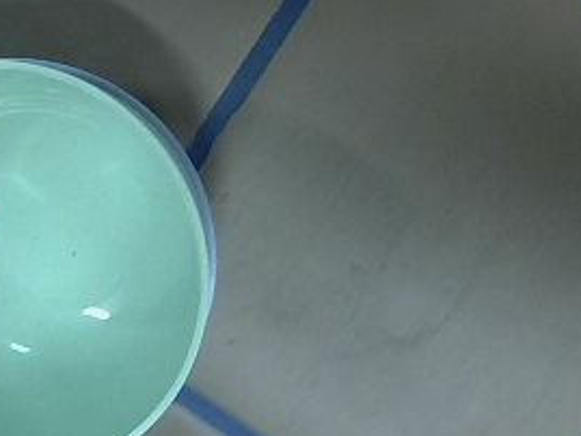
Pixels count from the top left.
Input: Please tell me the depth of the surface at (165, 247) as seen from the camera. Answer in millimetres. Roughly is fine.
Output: 413
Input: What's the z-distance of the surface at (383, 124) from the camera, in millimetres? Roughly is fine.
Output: 434
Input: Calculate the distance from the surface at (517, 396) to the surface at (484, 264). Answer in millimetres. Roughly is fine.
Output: 60
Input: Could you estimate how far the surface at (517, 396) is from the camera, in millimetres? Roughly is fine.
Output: 460
